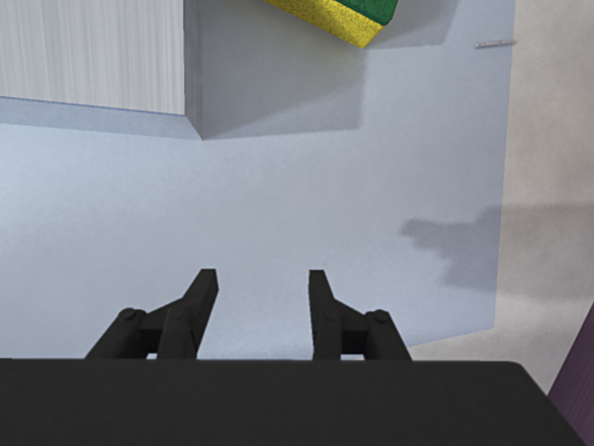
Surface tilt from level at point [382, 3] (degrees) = 0
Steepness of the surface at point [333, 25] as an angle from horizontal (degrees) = 90
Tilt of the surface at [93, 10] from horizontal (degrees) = 0
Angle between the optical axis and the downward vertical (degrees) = 15
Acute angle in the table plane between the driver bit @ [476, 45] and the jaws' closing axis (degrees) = 10
